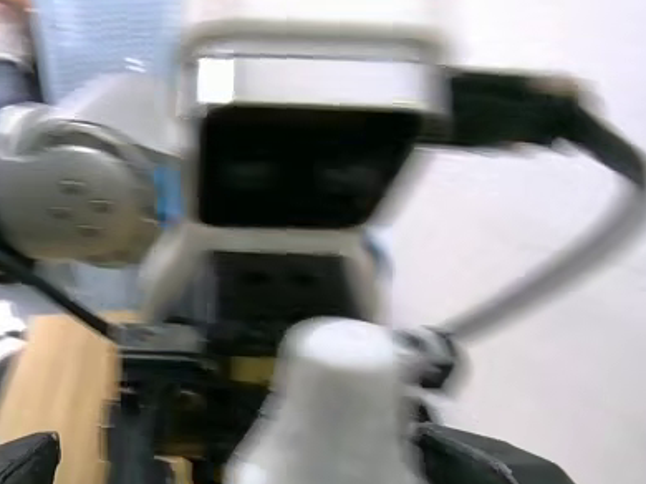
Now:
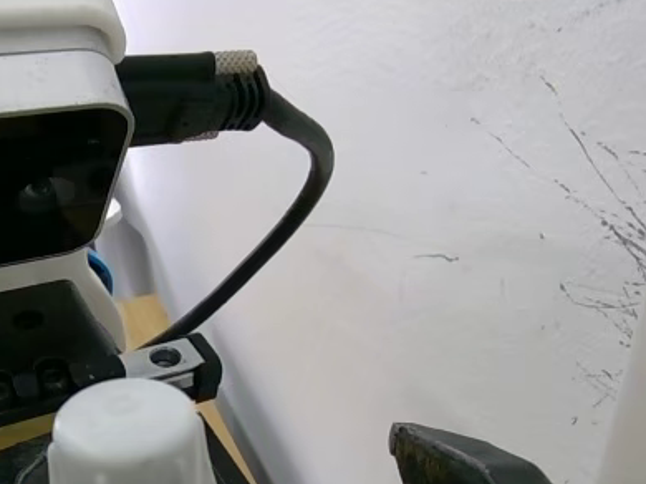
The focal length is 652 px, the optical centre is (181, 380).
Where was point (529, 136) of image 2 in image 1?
out of view
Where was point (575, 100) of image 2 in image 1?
out of view
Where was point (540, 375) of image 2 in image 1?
out of view
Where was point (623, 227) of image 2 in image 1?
out of view
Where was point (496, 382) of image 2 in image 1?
out of view
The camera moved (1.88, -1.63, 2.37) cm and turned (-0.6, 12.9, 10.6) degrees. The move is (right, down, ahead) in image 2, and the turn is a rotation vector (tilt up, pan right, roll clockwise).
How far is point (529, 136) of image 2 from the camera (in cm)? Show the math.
In image 1: out of view, so can't triangulate
Estimated depth ≈ 17.4 cm
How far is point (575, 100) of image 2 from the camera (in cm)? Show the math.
In image 1: out of view, so can't triangulate
Estimated depth ≈ 15.7 cm
